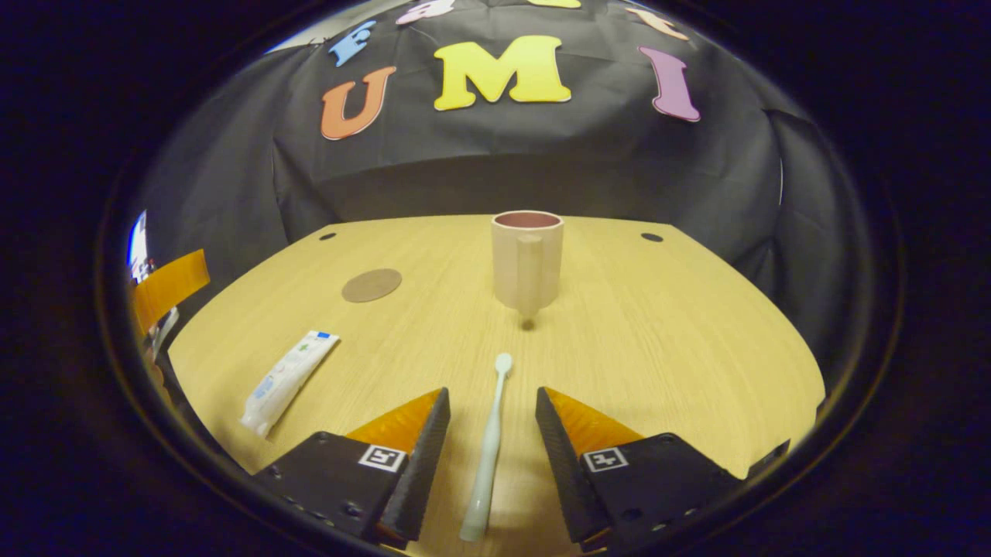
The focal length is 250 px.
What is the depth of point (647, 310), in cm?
26.3
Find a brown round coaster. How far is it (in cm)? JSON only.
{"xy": [373, 283], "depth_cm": 33.9}
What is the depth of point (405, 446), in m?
0.078
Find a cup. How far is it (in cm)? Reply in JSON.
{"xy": [528, 230], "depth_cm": 22.2}
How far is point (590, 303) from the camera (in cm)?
28.4
